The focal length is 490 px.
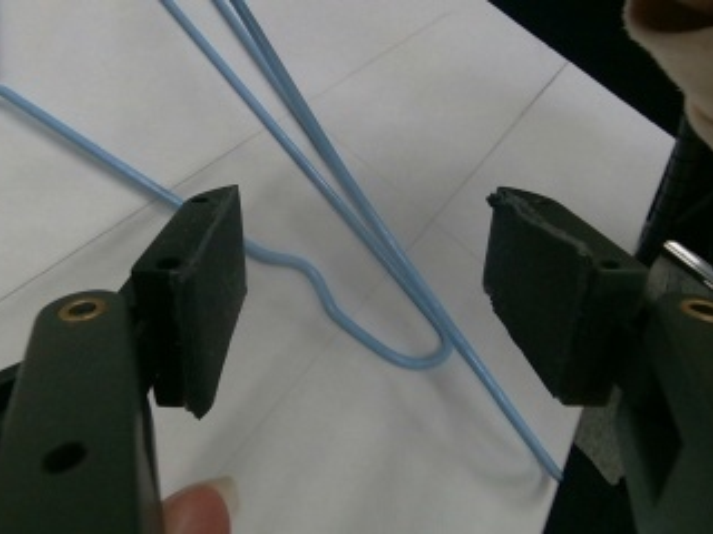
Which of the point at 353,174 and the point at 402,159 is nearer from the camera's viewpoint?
the point at 353,174

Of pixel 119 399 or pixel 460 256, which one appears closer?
pixel 119 399

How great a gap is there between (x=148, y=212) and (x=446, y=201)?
15.0 cm

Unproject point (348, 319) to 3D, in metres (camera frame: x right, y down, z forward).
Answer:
(-0.003, 0.021, 0.197)

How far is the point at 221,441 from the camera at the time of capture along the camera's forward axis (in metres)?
0.158

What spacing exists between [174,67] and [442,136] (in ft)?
0.498

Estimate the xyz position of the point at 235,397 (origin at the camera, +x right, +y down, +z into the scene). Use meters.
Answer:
(-0.043, 0.046, 0.168)

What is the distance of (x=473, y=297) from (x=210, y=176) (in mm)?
134

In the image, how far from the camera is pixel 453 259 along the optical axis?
242 millimetres

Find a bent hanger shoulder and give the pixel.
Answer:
(420,357)

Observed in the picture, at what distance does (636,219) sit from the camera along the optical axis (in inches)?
12.60

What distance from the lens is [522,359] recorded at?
228 millimetres

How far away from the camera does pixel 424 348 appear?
209mm

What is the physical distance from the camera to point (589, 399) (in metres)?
0.089

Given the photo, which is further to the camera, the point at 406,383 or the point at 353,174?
the point at 353,174

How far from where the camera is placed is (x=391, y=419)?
186mm

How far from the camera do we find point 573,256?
84 millimetres

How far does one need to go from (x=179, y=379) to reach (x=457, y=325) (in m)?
0.160
